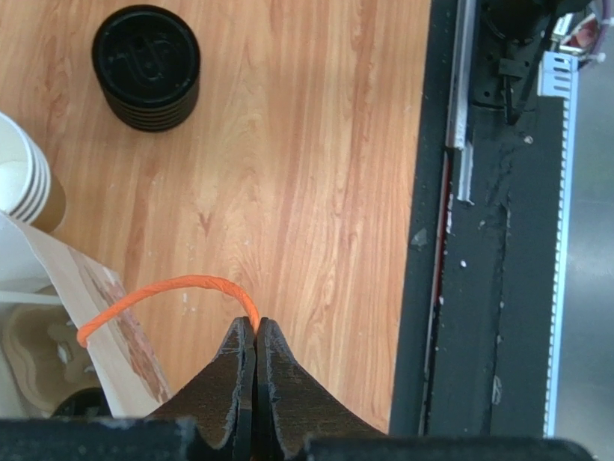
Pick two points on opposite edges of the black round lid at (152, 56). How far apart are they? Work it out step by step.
True size ≈ 8.8 cm
Endpoints: (92, 56), (199, 56)
Apparent size = 199 - 92 = 107 px
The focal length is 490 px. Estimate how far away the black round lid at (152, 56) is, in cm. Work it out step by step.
Distance = focal length × true size / apparent size = 490 × 8.8 / 107 = 40.3 cm
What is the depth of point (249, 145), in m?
0.48
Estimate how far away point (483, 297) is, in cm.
48.5
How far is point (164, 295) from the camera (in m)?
0.46
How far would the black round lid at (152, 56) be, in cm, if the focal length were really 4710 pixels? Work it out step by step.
Distance = focal length × true size / apparent size = 4710 × 8.8 / 107 = 387.4 cm
